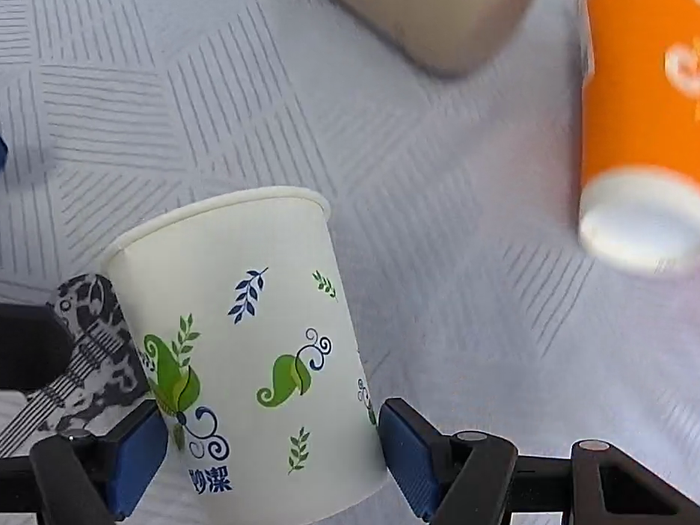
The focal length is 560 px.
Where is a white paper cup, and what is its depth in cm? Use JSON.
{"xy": [257, 356], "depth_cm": 11.2}
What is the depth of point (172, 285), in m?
0.113
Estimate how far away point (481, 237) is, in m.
0.203
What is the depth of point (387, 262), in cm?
19.8
